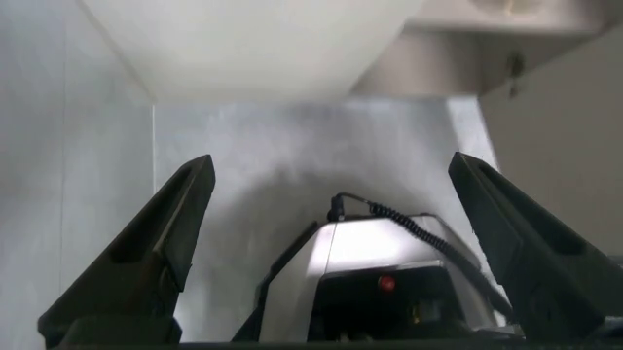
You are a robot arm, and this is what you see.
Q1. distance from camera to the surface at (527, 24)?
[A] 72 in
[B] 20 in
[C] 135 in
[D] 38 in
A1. B

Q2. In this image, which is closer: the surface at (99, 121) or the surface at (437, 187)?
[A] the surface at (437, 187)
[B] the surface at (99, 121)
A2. B

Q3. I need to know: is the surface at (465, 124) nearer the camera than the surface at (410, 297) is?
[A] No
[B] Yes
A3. A

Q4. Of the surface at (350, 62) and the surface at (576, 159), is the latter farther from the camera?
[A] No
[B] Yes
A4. B

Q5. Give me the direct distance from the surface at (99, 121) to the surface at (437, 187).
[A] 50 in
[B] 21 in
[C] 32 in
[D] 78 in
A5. C

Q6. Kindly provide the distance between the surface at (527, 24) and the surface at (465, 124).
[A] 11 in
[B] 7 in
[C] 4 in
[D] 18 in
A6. D

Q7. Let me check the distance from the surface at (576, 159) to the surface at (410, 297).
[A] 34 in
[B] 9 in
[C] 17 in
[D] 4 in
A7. C

